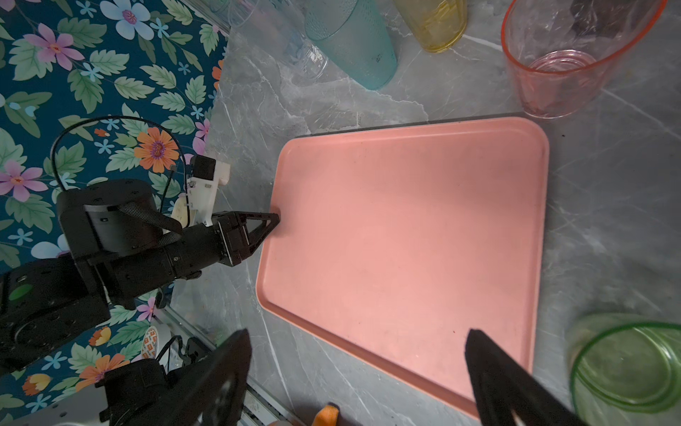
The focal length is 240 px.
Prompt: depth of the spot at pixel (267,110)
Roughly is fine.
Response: About 49cm.

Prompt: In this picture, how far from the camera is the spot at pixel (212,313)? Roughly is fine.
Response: About 49cm.

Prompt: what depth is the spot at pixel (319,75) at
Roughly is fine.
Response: About 42cm.

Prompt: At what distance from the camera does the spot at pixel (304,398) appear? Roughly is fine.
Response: About 34cm.

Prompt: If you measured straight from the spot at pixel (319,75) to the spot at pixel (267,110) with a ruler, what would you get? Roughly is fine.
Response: About 14cm.

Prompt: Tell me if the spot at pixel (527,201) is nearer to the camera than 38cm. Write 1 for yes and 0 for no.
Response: 1

